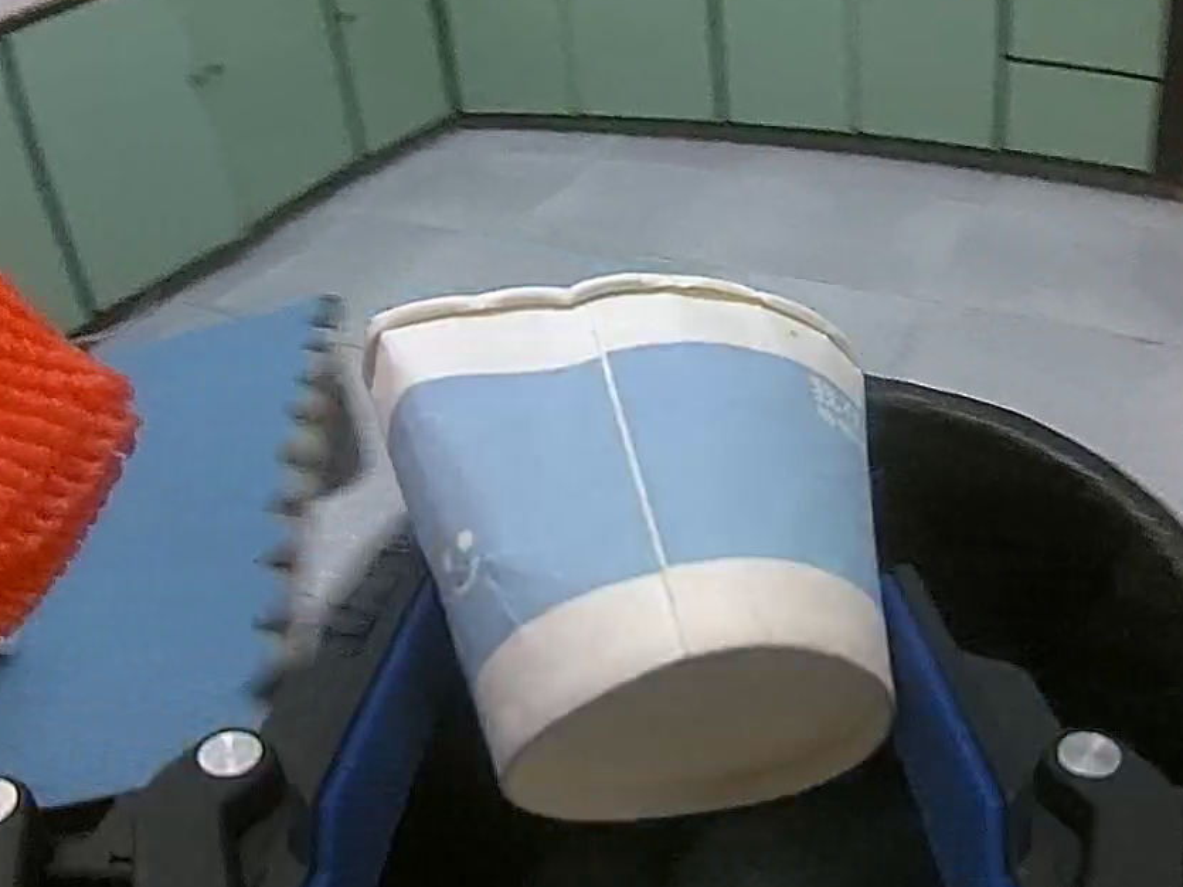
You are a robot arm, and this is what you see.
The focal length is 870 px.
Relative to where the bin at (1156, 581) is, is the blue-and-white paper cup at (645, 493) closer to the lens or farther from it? Closer.
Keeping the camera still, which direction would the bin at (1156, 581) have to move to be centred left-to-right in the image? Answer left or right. Left.
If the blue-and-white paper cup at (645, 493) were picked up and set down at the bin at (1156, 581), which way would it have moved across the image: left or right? Right.
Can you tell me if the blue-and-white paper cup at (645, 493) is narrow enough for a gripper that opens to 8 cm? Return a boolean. True
